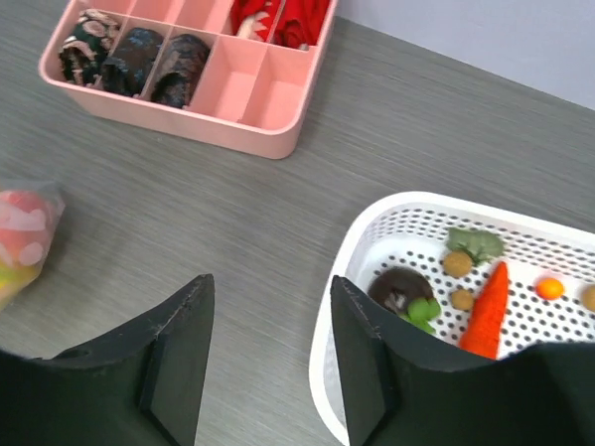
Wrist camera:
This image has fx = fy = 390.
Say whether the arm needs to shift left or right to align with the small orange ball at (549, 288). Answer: right
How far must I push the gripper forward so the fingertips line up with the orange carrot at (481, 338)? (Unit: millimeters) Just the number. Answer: 82
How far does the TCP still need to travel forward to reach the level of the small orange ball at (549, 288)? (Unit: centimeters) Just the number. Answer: 13.4
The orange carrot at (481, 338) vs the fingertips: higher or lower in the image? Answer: lower
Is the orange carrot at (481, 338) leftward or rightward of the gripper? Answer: right
